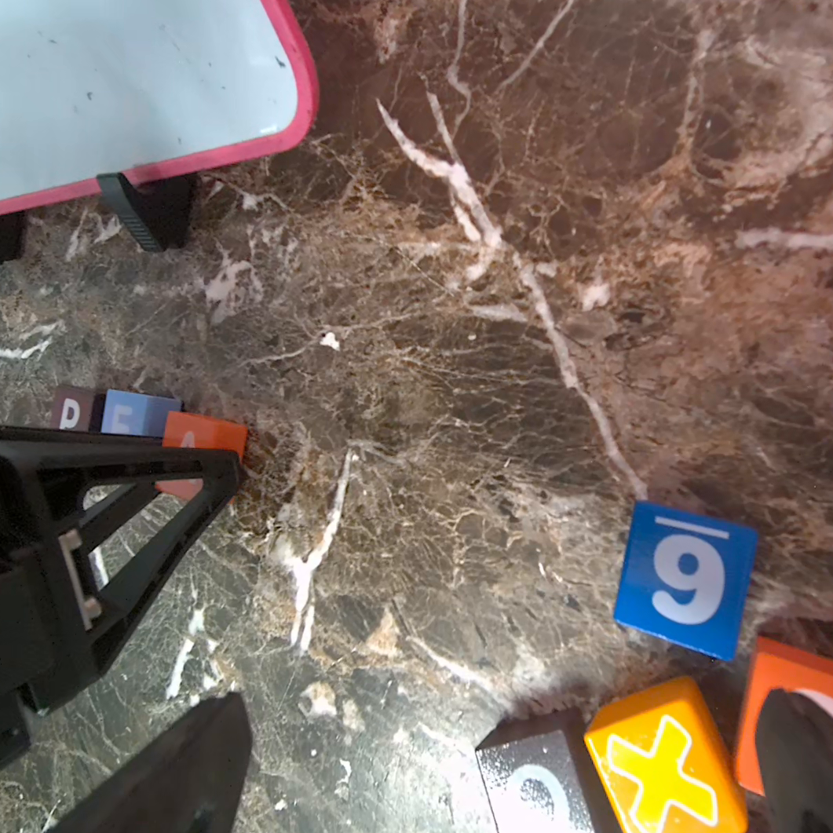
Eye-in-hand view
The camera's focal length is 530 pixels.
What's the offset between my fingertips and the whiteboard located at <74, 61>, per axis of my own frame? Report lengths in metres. left 0.152 m, up 0.112 m, forward 0.160 m
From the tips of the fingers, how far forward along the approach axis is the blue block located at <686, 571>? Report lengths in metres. about 0.040 m
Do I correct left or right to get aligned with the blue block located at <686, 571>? right
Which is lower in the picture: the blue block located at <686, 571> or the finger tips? the finger tips
